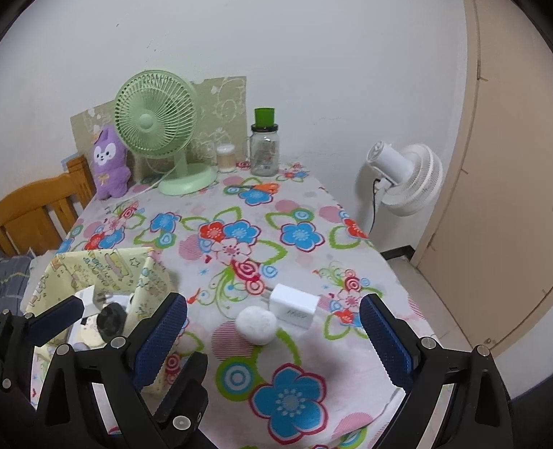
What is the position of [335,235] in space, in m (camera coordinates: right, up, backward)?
(0.112, -0.020, -0.410)

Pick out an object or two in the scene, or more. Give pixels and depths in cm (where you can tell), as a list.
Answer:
- white plug adapter (292, 305): 24.3 cm
- small container (226, 158): 61.5 cm
- green desk fan (154, 116): 37.1 cm
- white fan (408, 177): 65.9 cm
- glass jar (265, 152)
- purple plush (110, 163): 48.8 cm

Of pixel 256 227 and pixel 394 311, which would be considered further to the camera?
pixel 256 227

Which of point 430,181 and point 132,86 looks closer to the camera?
point 132,86

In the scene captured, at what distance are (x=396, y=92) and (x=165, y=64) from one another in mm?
808

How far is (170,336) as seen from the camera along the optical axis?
0.085m

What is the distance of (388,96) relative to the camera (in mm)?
672

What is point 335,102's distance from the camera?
65.9cm

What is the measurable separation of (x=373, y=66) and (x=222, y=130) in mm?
581

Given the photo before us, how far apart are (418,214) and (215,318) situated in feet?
4.147

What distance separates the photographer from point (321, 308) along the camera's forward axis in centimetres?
27.9

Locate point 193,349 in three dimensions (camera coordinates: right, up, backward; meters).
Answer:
(-0.101, -0.154, -0.229)

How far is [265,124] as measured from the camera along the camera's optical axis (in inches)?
20.89

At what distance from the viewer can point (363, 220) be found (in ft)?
3.362

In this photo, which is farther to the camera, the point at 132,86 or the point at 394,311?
the point at 132,86

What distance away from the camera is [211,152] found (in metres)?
0.667

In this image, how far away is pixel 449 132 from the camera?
0.819m

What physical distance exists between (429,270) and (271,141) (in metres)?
1.256
